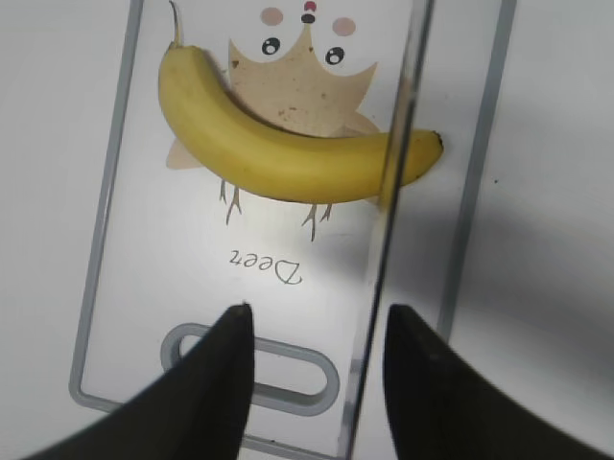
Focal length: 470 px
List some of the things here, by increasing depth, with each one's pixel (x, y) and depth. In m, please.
1. yellow banana: [258, 158], 0.254 m
2. white cutting board: [172, 258], 0.293 m

